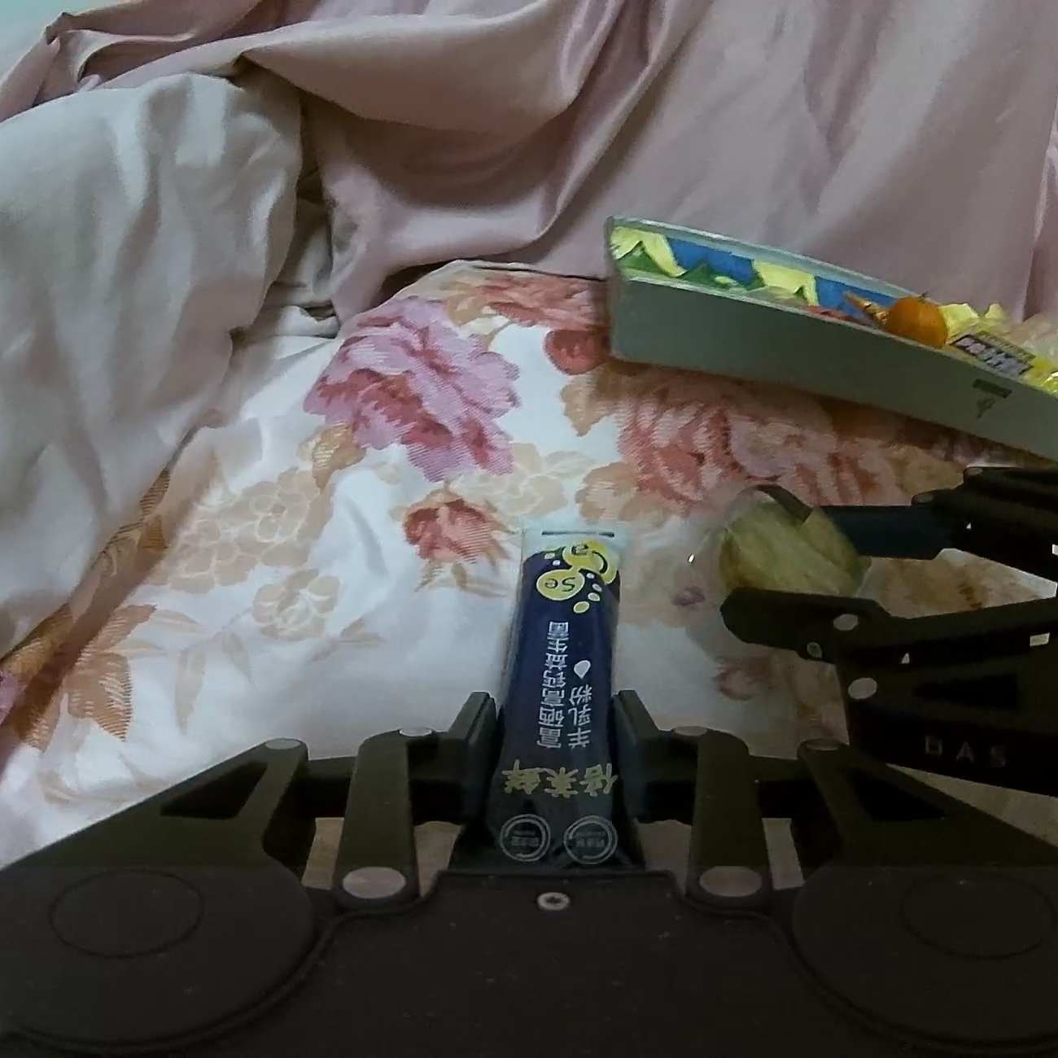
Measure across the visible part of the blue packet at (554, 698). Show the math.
True size ≈ 2.6 cm
Edges: (502, 698), (610, 699)
Apparent size = √((610 - 502)² + (699 - 698)²) = 108 px
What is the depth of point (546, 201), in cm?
41.7
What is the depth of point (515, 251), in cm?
41.9
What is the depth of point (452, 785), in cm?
9.8
